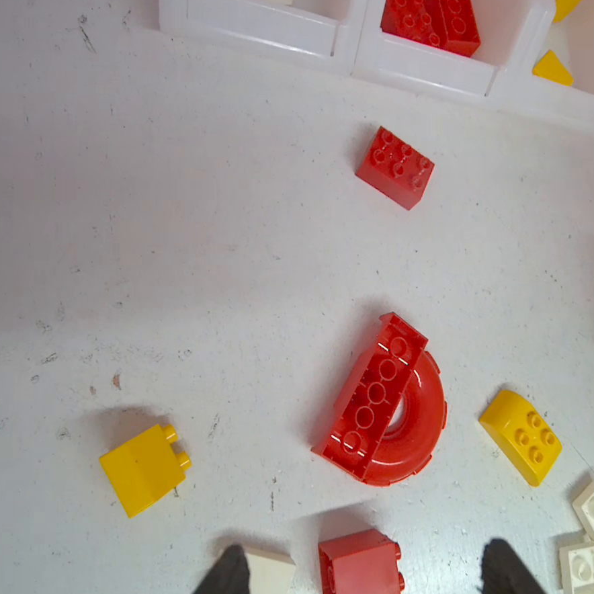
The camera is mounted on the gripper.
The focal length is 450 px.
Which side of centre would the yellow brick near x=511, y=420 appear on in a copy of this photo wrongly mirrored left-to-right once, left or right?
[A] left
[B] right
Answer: [A] left
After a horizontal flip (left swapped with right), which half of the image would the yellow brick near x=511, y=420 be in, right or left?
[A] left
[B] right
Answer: [A] left
